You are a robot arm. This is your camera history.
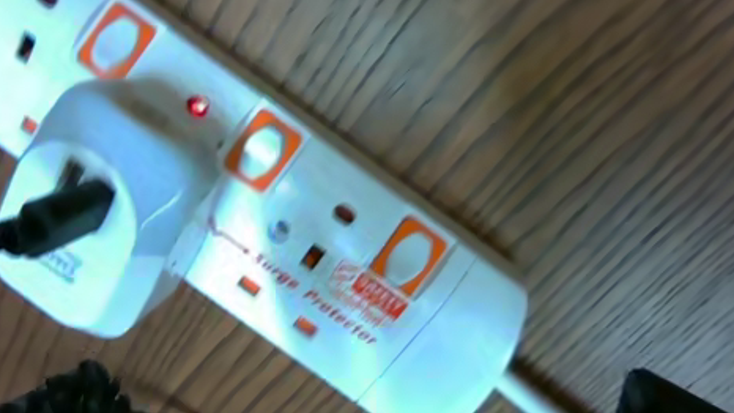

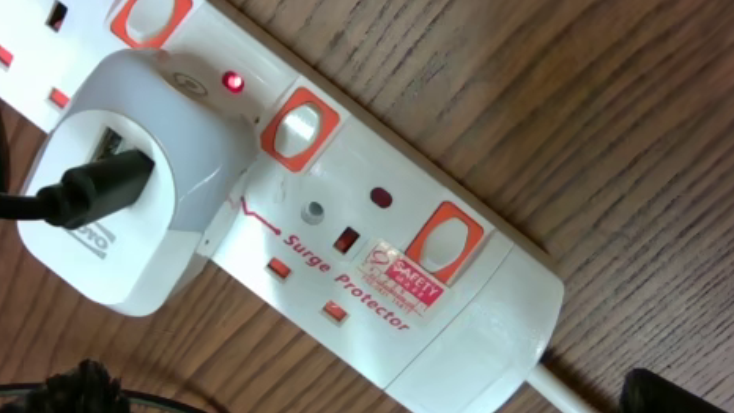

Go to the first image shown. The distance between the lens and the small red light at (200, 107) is 15.2 centimetres.
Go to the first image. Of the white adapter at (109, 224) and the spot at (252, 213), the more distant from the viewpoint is the spot at (252, 213).
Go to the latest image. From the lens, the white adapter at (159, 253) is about 13.2 centimetres away.
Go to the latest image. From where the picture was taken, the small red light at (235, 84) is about 14.8 centimetres away.
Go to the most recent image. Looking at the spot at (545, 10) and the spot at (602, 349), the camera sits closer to the spot at (545, 10).
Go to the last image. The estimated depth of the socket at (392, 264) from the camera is 15.4 centimetres.
